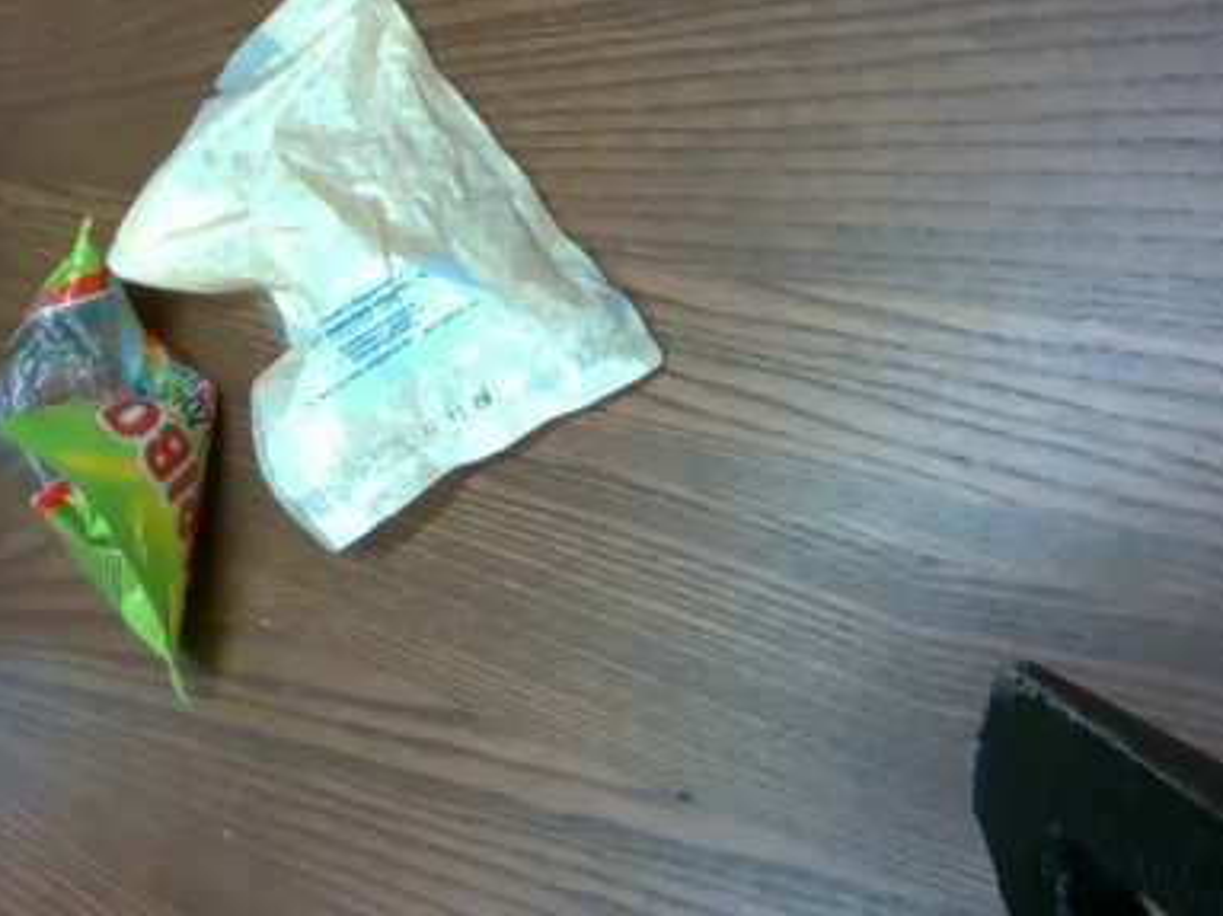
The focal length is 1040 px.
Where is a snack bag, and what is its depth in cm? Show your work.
Location: (100, 406)
Endpoints: (51, 523), (214, 400)
Span in pixels = √((214 - 51)² + (523 - 400)²) = 204 px
Actual span ≈ 8.0 cm
Distance = focal length · actual span / span in pixels = 1040 · 8.0 / 204 = 40.8 cm
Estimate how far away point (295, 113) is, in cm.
39.2
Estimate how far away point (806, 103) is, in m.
0.33
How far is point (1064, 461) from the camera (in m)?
0.28
